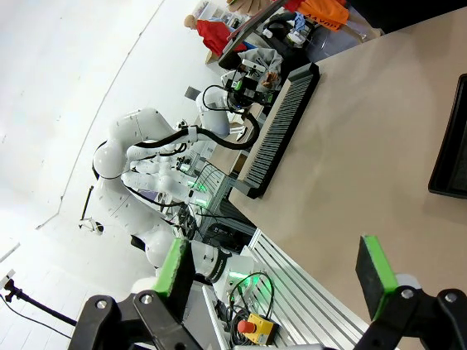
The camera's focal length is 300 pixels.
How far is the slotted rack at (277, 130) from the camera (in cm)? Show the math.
True size ≈ 48.1 cm
Opposite edges: (246, 195), (310, 63)
Size in pixels = sqrt((310 - 246)^2 + (195 - 63)^2) = 147 px
Depth = focal length * true size / size in pixels = 300 * 48.1 / 147 = 98.2 cm
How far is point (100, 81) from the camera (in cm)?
452.8
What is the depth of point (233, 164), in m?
2.06
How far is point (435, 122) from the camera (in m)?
0.42
